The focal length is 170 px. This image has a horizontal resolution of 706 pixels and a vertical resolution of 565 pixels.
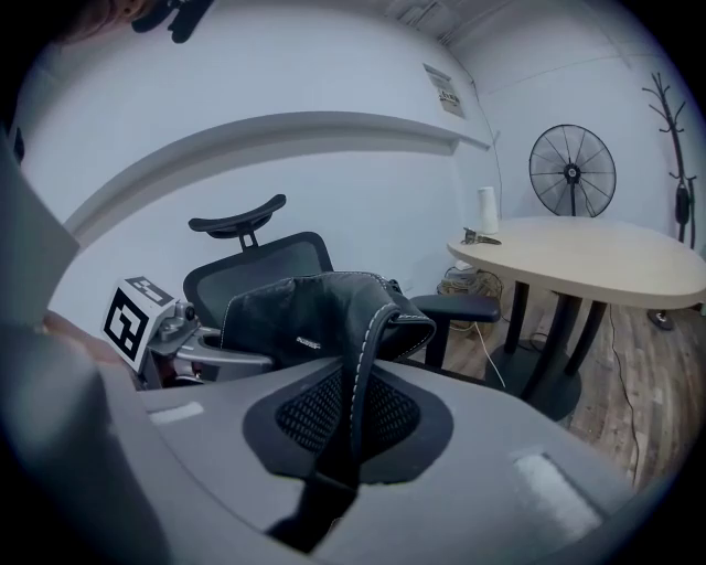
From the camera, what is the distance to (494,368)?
0.683m

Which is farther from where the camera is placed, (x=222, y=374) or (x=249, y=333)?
(x=249, y=333)

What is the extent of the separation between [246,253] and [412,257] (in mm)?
994

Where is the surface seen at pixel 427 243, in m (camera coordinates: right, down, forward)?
(0.547, -0.272, 1.158)

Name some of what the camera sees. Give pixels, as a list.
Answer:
- stitched strap (354, 387)
- bag (299, 315)
- fan (570, 171)

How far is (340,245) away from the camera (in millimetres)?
905

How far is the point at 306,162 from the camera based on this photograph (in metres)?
0.734

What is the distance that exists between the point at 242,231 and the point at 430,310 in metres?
0.650

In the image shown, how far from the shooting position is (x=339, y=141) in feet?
2.526

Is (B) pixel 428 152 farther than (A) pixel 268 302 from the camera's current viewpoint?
Yes

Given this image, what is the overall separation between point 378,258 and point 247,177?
2.778 feet

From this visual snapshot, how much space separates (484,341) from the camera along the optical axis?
897mm

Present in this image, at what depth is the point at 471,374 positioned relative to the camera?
74.6 centimetres

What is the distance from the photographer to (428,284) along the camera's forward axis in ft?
4.098

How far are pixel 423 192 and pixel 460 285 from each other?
716mm

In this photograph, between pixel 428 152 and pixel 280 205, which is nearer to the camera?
pixel 280 205

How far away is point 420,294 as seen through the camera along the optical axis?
1.236m

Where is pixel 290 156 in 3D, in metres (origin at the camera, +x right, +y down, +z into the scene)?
(-0.318, -0.626, 0.696)
